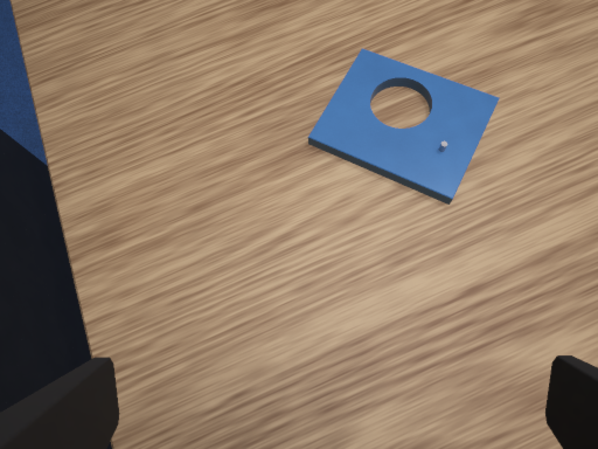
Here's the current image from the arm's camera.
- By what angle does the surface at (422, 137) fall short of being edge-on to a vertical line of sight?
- 90°.
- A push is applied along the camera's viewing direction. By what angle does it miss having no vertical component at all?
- 68°.
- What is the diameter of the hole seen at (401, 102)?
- 4.2 centimetres.
